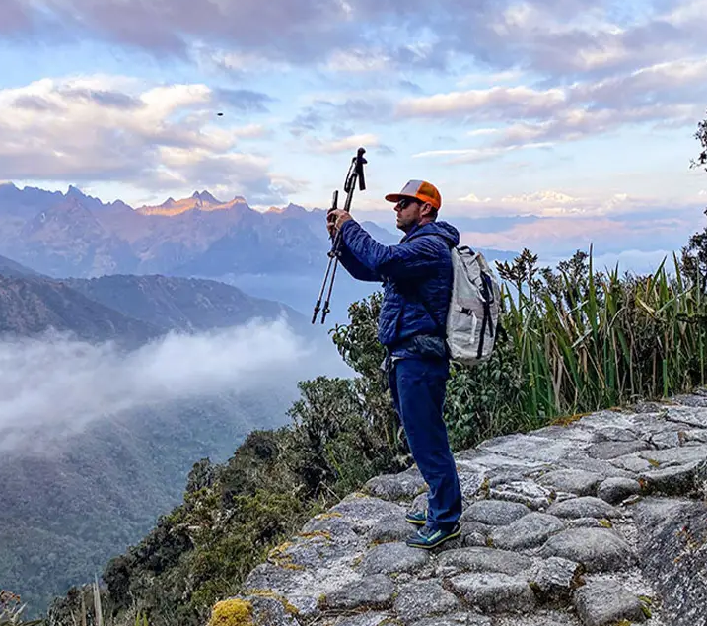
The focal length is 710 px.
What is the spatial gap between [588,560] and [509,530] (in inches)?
21.4

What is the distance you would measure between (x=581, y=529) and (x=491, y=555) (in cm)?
46

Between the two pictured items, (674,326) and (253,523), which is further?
(674,326)

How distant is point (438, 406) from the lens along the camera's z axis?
3708 millimetres

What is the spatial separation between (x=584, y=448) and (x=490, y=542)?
1.96 meters

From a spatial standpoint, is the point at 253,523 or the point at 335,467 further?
the point at 335,467

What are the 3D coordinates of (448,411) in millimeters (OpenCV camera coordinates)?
(863, 895, 6500)

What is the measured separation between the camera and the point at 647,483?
13.3 feet

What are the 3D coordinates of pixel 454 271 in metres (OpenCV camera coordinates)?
(0.52, -0.21, 3.67)

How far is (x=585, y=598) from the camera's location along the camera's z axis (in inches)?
111

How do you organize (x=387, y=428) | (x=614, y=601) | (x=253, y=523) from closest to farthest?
(x=614, y=601) → (x=253, y=523) → (x=387, y=428)

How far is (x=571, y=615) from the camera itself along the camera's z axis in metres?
2.85

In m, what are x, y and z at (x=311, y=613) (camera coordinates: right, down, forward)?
(-0.18, 1.29, 3.12)

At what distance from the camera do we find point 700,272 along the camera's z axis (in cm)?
771

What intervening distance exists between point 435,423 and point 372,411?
3326mm

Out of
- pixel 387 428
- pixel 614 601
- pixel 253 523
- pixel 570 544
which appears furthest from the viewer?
pixel 387 428

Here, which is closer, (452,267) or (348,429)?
(452,267)

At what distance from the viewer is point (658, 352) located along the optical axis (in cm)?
703

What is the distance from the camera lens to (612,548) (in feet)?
10.5

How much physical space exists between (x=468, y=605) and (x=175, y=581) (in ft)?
21.0

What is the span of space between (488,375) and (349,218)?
120 inches

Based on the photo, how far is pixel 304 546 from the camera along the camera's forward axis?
3850 millimetres

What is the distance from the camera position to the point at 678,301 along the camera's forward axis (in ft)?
23.4
